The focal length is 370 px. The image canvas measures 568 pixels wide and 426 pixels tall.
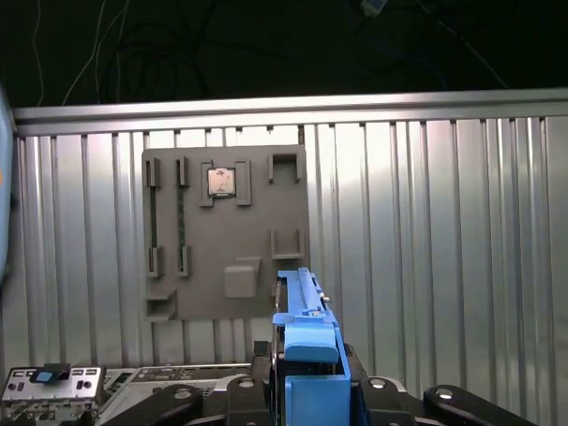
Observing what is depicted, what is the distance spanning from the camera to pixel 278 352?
13.0cm

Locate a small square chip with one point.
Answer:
(221,181)

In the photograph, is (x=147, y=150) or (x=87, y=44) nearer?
(x=147, y=150)

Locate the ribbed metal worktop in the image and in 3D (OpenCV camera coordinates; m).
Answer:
(452, 247), at (0.221, 0.046, 0.484)

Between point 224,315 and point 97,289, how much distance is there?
169 mm

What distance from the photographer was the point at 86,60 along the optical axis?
4.294ft

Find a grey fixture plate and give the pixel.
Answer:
[256,221]

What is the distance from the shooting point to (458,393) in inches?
4.13

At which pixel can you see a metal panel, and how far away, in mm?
(50,384), 342 mm

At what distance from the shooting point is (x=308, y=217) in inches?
18.72

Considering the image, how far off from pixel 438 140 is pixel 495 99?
92 mm

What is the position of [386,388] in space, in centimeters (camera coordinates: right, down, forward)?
(3.0, 5.2, 10.8)

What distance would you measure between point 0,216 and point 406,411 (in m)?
0.506

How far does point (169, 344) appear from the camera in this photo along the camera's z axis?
1.555 ft

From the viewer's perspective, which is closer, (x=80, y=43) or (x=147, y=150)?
(x=147, y=150)

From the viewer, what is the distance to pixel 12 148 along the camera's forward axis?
0.446 metres

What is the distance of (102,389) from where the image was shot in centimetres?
34.8

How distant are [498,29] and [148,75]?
4.143 ft

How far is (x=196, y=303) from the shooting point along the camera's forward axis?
0.467 metres

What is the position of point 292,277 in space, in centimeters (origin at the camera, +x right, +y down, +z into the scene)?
(0.5, 3.9, 22.3)

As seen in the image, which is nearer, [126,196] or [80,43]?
[126,196]
